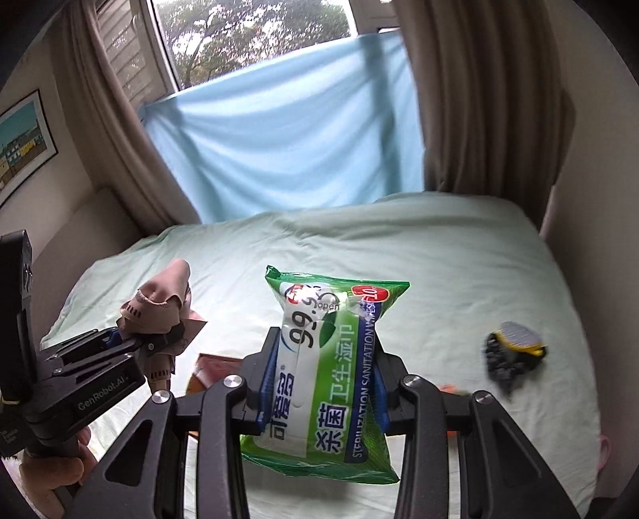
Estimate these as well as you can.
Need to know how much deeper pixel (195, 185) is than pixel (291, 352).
Depth difference is 1033 millimetres.
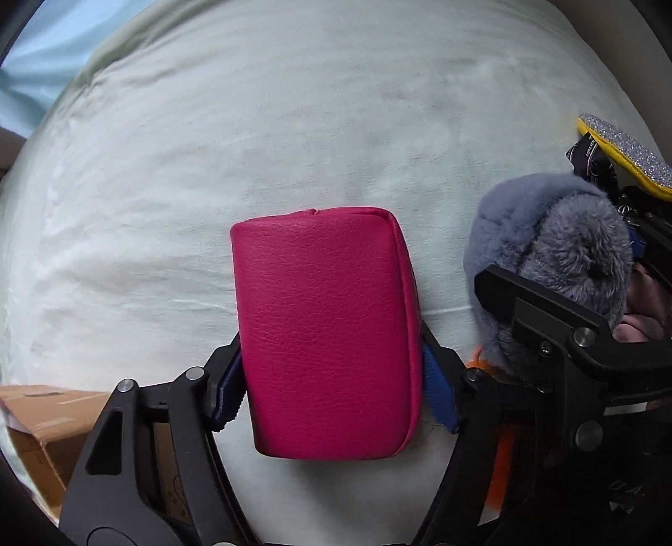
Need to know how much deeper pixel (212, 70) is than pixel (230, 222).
Depth difference is 24 millimetres.
